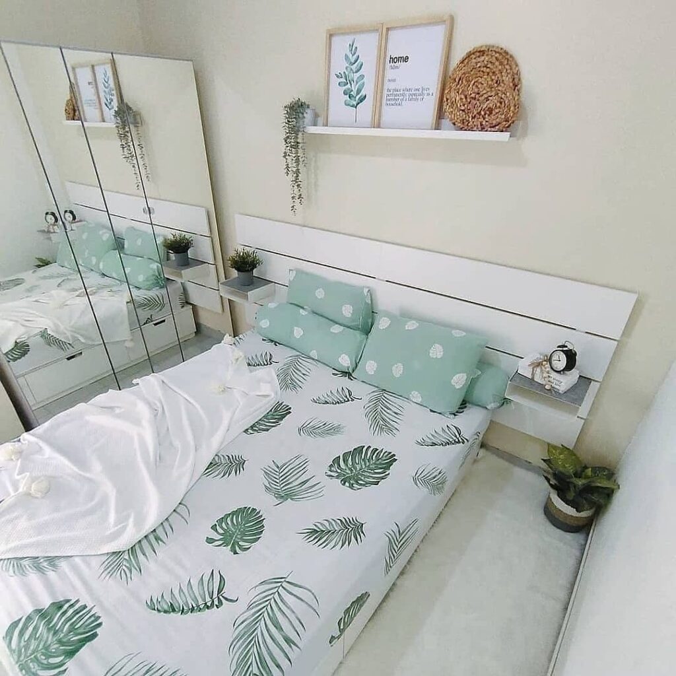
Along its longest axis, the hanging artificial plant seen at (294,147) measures 0.54 meters.
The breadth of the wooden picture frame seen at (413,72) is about 0.25 meters.
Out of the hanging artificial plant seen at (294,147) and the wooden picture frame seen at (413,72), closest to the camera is the wooden picture frame.
